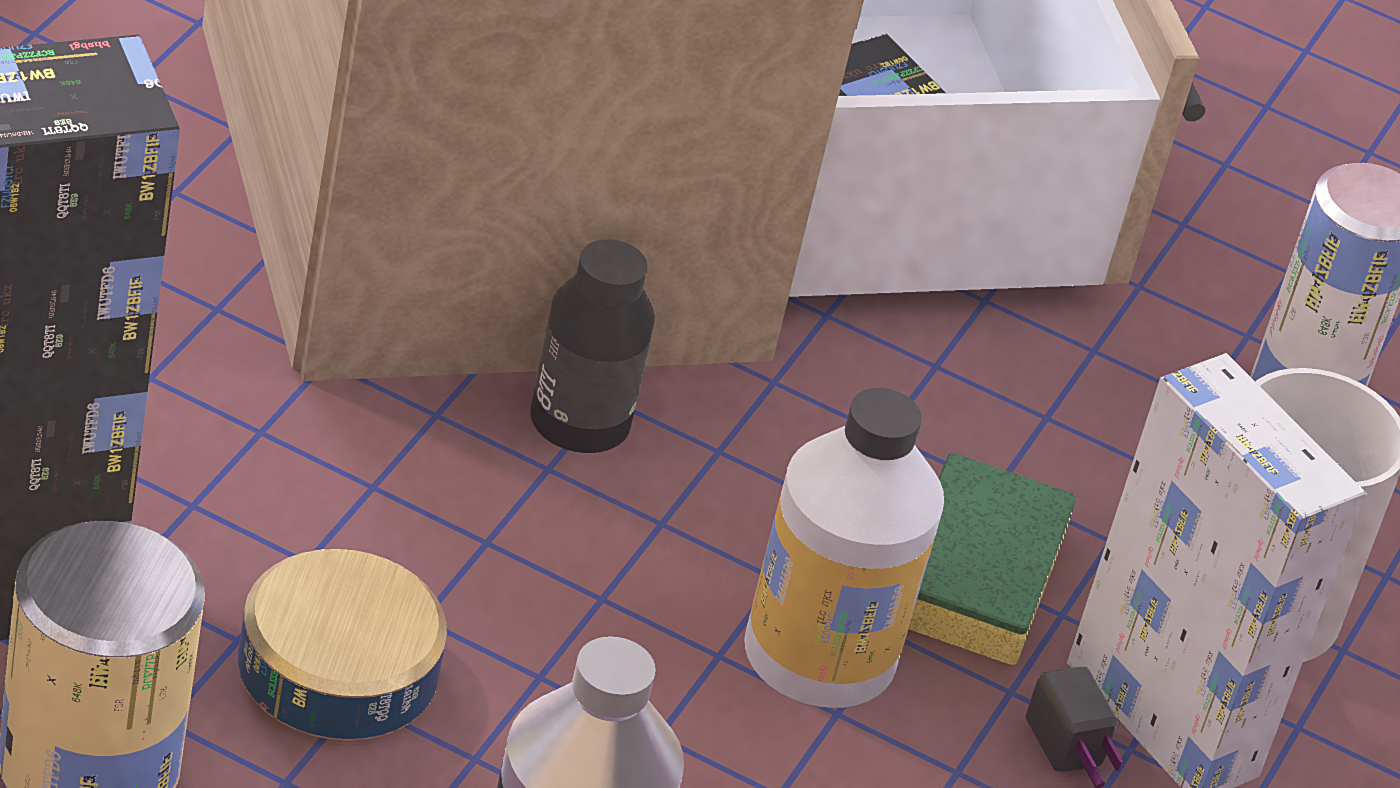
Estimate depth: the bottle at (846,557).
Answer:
1.89 meters
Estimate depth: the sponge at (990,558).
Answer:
1.99 meters
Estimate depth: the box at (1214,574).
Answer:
1.88 meters
